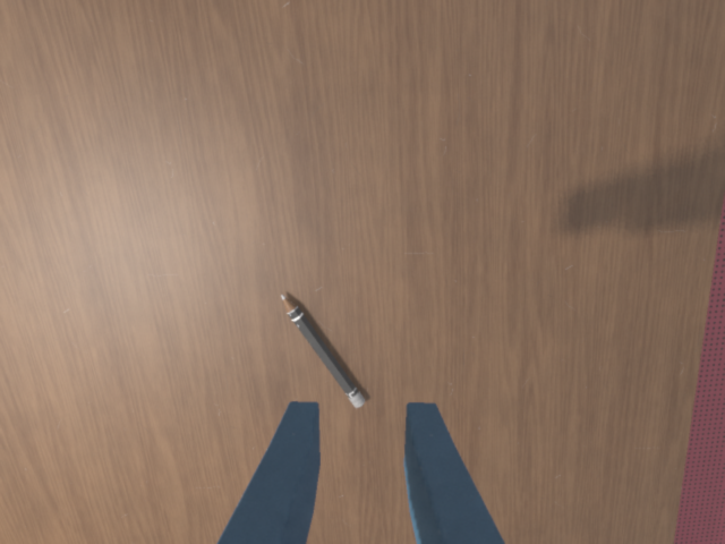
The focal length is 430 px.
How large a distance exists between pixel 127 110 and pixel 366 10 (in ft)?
0.553

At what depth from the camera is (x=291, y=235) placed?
30.6 centimetres

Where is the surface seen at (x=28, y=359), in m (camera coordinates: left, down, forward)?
(0.255, 0.067, 0.325)

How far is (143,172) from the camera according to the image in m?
0.291

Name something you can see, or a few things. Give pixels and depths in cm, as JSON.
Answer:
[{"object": "pencil", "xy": [323, 353], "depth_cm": 32.1}]

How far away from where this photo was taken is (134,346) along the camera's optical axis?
325 millimetres

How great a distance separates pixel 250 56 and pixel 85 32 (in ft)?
0.339

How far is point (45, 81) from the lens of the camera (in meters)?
0.274

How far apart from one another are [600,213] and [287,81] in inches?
9.41

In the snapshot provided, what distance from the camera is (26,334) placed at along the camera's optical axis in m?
0.320

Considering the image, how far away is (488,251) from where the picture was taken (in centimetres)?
31.3

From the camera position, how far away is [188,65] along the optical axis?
27.4 centimetres

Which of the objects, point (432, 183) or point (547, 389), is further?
point (547, 389)

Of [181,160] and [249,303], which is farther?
[249,303]

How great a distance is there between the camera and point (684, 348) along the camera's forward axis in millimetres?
340

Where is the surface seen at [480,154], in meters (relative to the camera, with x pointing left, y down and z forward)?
(-0.082, -0.081, 0.295)

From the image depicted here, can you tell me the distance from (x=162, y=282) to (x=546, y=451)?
34.0 centimetres

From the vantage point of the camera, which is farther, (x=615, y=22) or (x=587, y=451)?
(x=587, y=451)
